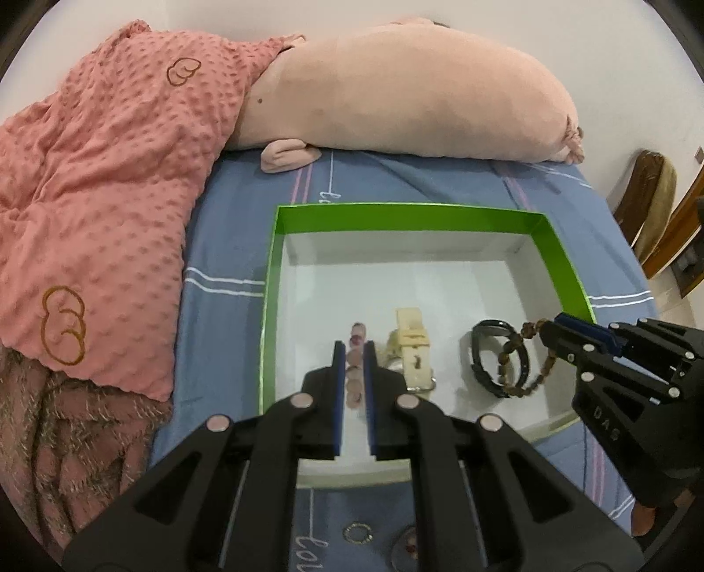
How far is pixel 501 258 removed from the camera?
0.943ft

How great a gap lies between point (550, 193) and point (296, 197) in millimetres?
446

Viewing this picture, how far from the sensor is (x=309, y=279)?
265 mm

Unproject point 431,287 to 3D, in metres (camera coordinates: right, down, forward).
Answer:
(0.081, 0.006, 0.267)

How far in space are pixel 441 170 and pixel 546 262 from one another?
0.213 m

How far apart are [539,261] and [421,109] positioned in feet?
0.808

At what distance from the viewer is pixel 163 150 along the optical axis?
0.227m

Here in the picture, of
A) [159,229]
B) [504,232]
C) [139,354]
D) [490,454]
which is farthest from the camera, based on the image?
[504,232]

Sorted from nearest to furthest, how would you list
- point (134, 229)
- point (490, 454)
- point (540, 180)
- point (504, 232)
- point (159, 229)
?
point (490, 454)
point (134, 229)
point (159, 229)
point (504, 232)
point (540, 180)

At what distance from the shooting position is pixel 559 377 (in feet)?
0.683

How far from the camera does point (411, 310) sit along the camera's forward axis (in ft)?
0.647

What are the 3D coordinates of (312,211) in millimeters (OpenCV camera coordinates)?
(-33, -59, 223)

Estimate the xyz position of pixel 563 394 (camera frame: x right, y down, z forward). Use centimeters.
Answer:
(22.1, 11.8, 19.8)

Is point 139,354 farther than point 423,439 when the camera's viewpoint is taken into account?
Yes

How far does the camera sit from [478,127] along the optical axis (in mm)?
316

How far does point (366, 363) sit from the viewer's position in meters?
0.104

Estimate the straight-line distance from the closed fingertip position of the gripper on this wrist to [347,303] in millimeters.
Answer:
124

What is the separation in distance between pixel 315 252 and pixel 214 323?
12.3 centimetres

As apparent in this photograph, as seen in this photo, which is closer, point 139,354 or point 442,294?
point 139,354

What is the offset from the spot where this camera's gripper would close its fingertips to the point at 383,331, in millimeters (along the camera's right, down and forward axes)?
(29, 10, 110)

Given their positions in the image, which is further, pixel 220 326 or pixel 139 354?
pixel 220 326

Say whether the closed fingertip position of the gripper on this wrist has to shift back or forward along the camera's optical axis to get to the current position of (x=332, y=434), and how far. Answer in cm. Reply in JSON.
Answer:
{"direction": "back", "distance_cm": 6.2}

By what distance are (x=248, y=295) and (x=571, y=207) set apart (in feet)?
1.798

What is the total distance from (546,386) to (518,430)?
0.189 ft

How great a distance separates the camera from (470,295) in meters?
0.263

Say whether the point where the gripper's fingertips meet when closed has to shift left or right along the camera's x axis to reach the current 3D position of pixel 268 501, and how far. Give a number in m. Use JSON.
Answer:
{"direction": "left", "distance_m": 0.018}

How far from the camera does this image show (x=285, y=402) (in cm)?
7.6
